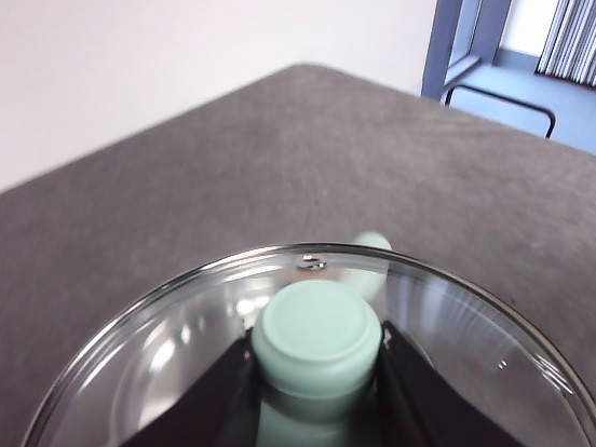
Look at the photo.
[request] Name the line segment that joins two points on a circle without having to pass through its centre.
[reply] A chord
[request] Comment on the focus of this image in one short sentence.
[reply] The image is somewhat soft, with little fine detail.
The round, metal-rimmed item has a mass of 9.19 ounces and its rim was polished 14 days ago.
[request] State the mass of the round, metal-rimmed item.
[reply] Its mass is 9.19 ounces.
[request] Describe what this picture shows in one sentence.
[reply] A close-up shows a pale green, round-topped object held by dark gripper fingers over a round, metal-rimmed transparent item that looks like a glass lid, with a dark grey surface behind it.
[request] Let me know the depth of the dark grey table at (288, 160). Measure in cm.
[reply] Estimated at 66.1 centimeters.
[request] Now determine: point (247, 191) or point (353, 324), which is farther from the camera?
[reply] Point (247, 191) sits farther back.
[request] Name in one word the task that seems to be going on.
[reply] Grasping
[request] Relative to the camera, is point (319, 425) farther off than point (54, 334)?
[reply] nope
